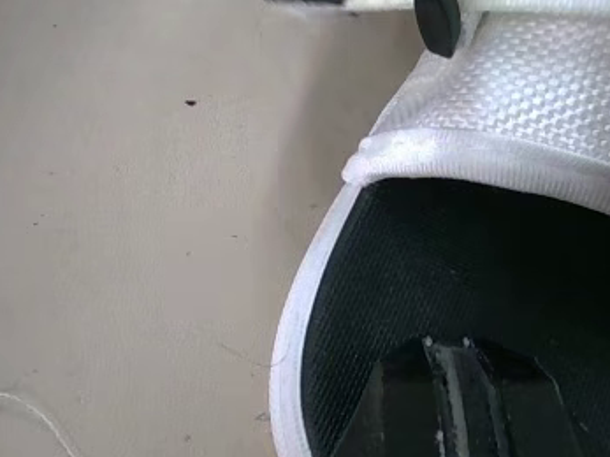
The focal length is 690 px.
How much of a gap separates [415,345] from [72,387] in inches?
1.99

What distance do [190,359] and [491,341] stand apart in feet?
0.147

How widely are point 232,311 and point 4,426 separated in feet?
0.116

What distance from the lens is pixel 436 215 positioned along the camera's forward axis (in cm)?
10.5

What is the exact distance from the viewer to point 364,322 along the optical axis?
100 mm

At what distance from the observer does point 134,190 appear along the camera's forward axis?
0.117 m

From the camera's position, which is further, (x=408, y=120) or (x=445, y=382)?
(x=408, y=120)

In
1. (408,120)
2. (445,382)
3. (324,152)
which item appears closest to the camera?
(445,382)

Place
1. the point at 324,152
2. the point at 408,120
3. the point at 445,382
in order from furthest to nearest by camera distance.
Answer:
the point at 324,152, the point at 408,120, the point at 445,382

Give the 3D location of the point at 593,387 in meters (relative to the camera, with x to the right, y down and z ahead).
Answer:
(0.042, 0.023, 0.094)

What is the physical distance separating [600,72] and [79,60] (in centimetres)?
8.9

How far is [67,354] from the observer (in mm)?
104

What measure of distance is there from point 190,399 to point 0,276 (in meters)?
0.034

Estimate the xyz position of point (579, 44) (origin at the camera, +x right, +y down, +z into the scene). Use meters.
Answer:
(0.035, -0.024, 0.086)

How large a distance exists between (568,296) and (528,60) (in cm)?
3.5

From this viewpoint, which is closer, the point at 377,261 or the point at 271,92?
the point at 377,261

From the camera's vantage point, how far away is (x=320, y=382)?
9.7 cm

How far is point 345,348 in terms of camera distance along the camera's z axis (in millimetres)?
99

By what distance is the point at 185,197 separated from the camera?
4.59 inches

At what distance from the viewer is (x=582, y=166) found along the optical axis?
83mm

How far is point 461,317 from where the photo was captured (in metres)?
0.098

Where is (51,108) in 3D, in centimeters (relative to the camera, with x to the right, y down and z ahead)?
(-4.3, -2.0, 12.3)

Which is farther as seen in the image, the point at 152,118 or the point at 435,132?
the point at 152,118
